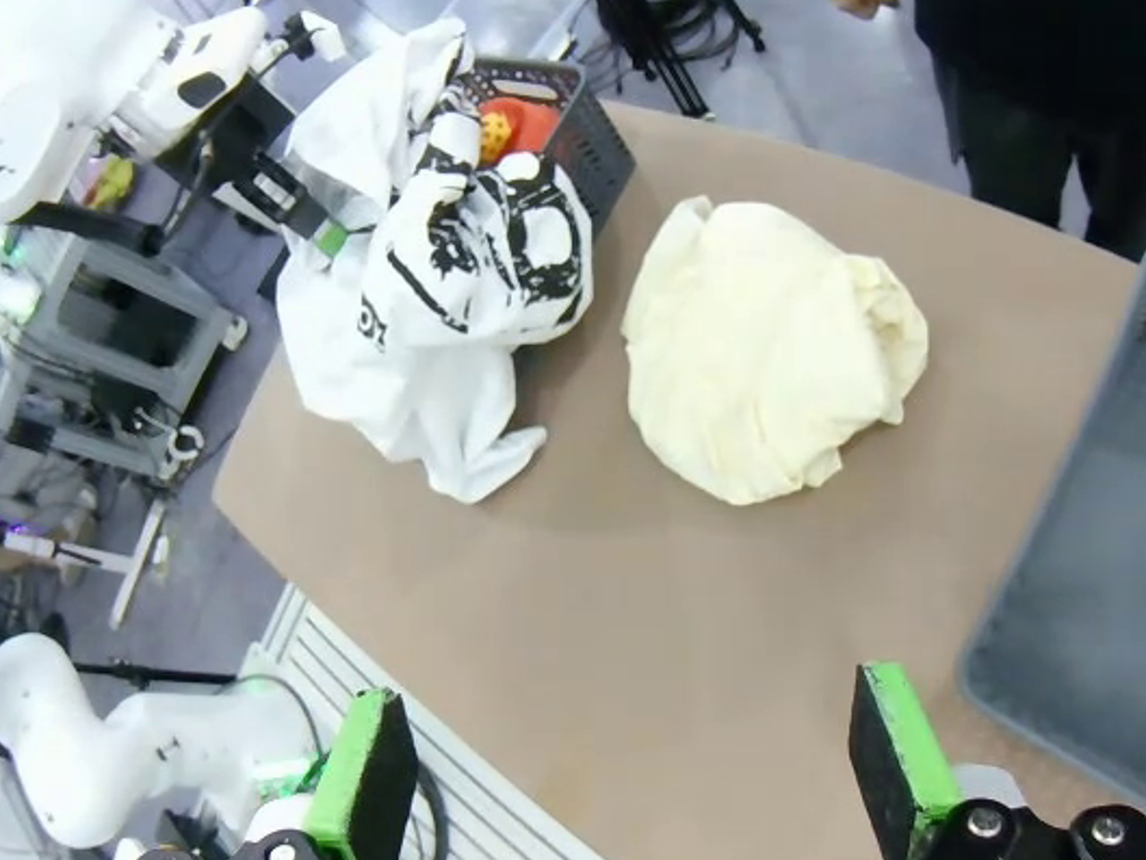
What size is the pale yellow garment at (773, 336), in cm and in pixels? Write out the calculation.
Actual size ~ 20.5 cm
Edge pixels: (697, 486), (822, 241)
Size in pixels = sqrt((822 - 697)**2 + (486 - 241)**2) = 275 px
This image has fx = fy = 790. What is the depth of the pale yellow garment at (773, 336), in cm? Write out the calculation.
Distance = focal length * actual size / size in pixels = 790 * 20.5 / 275 = 58.9 cm
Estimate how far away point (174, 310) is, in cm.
217.8
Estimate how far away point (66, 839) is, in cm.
53.6
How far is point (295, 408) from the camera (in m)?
0.82
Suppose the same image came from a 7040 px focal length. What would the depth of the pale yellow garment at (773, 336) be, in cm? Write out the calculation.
Distance = focal length * actual size / size in pixels = 7040 * 20.5 / 275 = 524.8 cm
